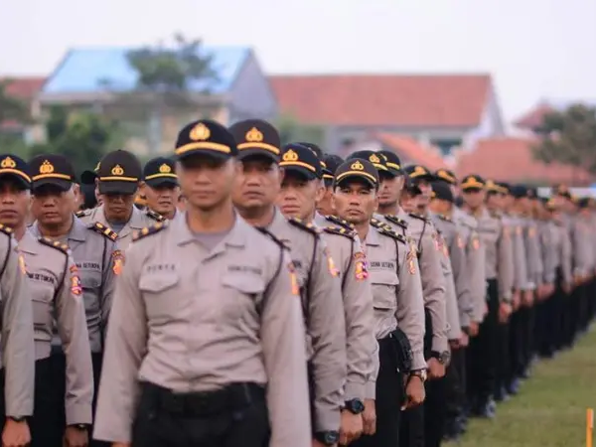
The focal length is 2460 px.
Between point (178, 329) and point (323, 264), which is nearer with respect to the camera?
point (178, 329)

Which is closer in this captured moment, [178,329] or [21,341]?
[178,329]

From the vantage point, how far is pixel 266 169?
10.7m

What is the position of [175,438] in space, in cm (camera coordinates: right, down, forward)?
(-46, 81, 924)

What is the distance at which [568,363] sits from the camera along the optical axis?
34.0 metres

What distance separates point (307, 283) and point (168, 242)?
1.80 metres

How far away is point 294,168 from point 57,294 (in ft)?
4.52

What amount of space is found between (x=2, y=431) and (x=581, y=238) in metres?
29.8

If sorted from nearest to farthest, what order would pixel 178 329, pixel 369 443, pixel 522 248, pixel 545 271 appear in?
pixel 178 329, pixel 369 443, pixel 522 248, pixel 545 271

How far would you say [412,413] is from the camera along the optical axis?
1576 cm

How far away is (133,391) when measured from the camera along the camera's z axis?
31.0 feet

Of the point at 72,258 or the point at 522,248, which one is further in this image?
the point at 522,248

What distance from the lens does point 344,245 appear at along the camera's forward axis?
41.3 feet

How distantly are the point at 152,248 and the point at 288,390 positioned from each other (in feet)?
2.46

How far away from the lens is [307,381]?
1001 cm

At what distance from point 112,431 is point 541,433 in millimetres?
13265

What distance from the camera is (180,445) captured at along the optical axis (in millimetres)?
9244

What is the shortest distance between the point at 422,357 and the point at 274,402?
5068 mm

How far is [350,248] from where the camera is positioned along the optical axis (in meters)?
12.6

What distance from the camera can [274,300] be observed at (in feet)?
31.0

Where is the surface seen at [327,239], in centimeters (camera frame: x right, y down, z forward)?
(15, 9, 1281)

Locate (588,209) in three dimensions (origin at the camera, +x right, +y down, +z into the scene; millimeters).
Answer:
(5439, -270, 46133)

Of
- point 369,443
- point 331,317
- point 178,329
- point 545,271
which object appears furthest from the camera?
point 545,271
